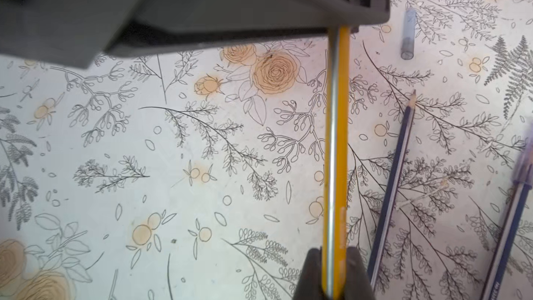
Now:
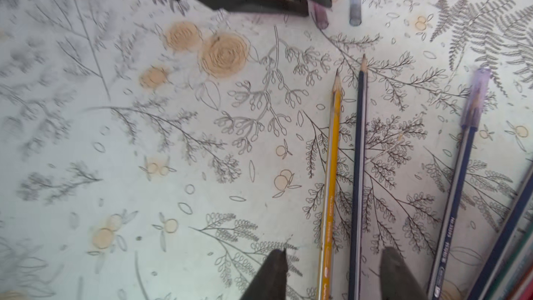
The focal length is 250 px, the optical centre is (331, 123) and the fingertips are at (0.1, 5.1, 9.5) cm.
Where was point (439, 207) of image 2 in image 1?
[481, 267]
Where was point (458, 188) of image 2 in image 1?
[505, 249]
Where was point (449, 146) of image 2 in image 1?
[497, 200]
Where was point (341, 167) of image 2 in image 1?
[379, 204]
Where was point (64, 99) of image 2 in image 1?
[126, 95]
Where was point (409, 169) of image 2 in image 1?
[452, 218]
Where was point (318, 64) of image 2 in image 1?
[364, 93]
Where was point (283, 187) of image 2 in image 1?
[318, 214]
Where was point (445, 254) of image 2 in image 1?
out of view
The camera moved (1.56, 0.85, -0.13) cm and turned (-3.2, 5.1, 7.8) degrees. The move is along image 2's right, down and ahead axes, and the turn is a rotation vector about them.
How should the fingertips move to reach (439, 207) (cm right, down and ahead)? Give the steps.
Same point in image 1: (481, 267)
Lens distortion: small
Without the rotation = (481, 267) rotated by (3.2, -5.1, -7.8) degrees = (464, 224)
Disparity in x = 464 - 439 = 25 px
Pixels from centre = 464 - 331 = 133 px
Depth = (focal length * move right - pixels from centre * move ahead) / disparity = (250 * 1.56 - 133 * (-0.13)) / 25 = (390 - (-17.29)) / 25 = 407.29 / 25 = 16.3 cm
Right of the camera ≈ 7.0 cm
Down from the camera ≈ 5.1 cm
Offset = (right, down, depth) - fingertips = (7.0, 5.1, 16.3) - (0.1, 5.1, 9.5) = (6.9, 0.0, 6.8) cm
Between the fingers? no
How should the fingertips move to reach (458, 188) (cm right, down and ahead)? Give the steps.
Same point in image 1: (505, 249)
Lens distortion: small
Without the rotation = (505, 249) rotated by (3.2, -5.1, -7.8) degrees = (483, 204)
Disparity in x = 483 - 458 = 25 px
Pixels from centre = 483 - 331 = 152 px
Depth = (focal length * move right - pixels from centre * move ahead) / disparity = (250 * 1.56 - 152 * (-0.13)) / 25 = (390 - (-19.76)) / 25 = 409.76 / 25 = 16.4 cm
Right of the camera ≈ 8.3 cm
Down from the camera ≈ 4.0 cm
Offset = (right, down, depth) - fingertips = (8.3, 4.0, 16.4) - (0.1, 5.1, 9.5) = (8.2, -1.1, 6.9) cm
Between the fingers? no
